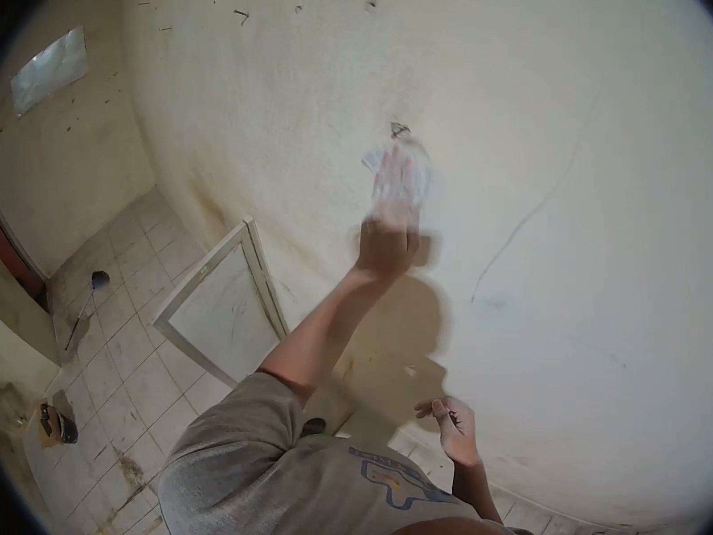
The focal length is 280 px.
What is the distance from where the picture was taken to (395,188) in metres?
0.333

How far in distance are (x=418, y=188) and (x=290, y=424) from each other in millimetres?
336

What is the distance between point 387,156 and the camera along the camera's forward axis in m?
0.337

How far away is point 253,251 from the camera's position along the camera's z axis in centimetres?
87.2

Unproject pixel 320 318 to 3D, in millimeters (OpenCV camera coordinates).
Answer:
(-51, 72, 382)

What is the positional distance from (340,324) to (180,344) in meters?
0.566

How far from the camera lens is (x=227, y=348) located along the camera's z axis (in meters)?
0.926

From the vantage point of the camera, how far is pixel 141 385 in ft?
3.557

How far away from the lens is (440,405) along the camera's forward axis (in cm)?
36.9

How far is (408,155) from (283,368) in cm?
34.9

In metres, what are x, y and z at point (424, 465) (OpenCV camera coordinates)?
(0.332, 1.018, 1.100)

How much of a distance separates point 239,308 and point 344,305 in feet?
2.279

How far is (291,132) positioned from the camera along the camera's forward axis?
44.6 cm

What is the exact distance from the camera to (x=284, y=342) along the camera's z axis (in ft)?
1.290

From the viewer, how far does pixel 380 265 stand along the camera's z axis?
361 mm

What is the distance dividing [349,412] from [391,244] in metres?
1.229

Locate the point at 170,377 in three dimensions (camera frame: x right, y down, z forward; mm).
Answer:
(-1049, 613, 1183)
